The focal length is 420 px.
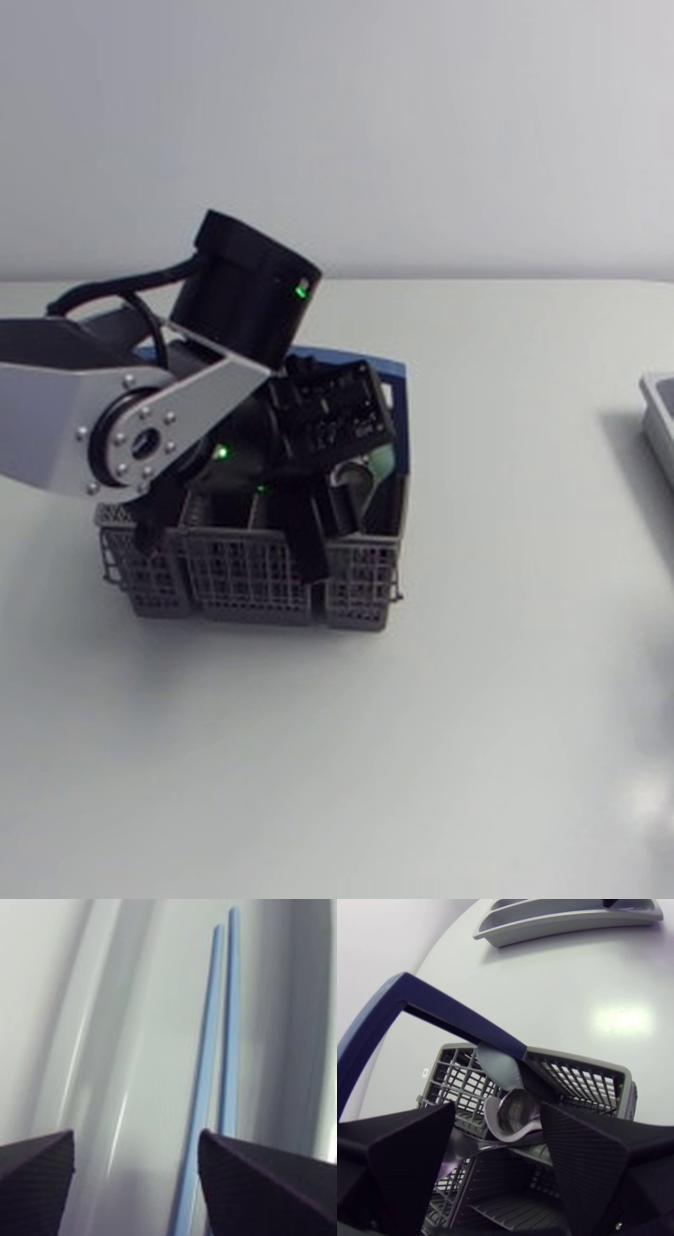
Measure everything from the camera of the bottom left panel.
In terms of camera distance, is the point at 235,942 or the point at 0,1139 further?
the point at 235,942

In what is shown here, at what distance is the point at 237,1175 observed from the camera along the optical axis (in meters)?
0.100

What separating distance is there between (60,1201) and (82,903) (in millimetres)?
145

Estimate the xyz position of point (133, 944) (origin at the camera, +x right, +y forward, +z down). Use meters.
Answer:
(-0.014, 0.162, -0.049)

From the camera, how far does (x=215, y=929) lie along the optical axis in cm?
18.9

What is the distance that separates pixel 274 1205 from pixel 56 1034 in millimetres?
80

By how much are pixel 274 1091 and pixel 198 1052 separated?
34mm

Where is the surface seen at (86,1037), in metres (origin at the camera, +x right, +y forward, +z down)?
(-0.025, 0.125, -0.009)

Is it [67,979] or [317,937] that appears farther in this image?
[67,979]

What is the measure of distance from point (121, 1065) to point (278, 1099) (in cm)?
6.2

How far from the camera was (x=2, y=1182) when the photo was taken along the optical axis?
0.074m

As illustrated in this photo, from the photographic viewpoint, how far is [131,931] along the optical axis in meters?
0.156

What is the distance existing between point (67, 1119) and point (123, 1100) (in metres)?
0.044

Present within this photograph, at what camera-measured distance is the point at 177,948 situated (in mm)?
186

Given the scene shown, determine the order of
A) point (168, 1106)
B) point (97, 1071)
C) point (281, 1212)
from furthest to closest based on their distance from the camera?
point (168, 1106)
point (97, 1071)
point (281, 1212)

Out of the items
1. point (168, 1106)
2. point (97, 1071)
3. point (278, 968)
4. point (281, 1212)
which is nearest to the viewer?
point (281, 1212)

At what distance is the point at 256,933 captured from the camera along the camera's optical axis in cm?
19.0

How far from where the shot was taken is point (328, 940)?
0.449ft

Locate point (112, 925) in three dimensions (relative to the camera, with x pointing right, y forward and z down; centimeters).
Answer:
(-1.8, 13.2, -4.6)

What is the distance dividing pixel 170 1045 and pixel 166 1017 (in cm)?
1.3

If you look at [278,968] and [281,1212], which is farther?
[278,968]

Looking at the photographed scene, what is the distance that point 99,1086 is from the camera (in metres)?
0.148

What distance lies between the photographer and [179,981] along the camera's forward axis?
18.0cm
